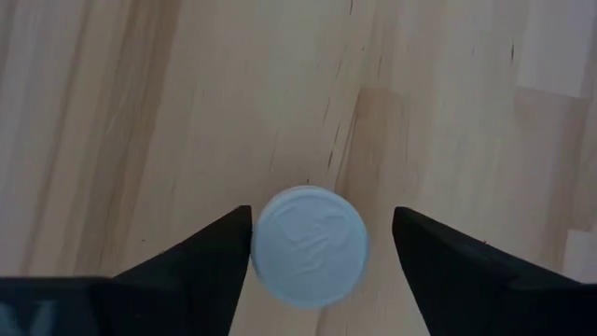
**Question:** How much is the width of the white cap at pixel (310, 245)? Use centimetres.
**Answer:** It measures about 3.7cm.

